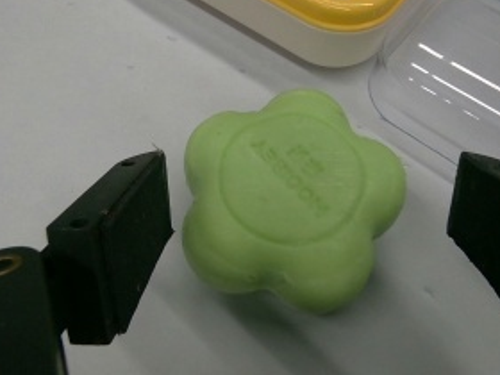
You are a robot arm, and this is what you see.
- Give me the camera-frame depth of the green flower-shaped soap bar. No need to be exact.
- 10 centimetres.
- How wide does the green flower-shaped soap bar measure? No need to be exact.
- 6 centimetres.
